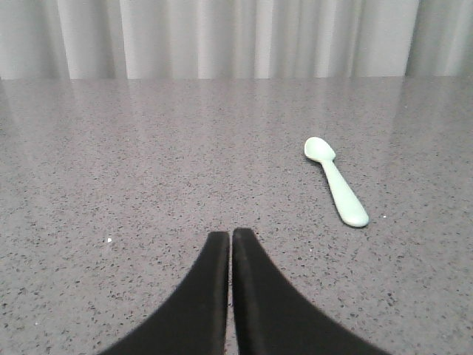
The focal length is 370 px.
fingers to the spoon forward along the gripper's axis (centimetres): 28.3
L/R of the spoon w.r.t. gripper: right
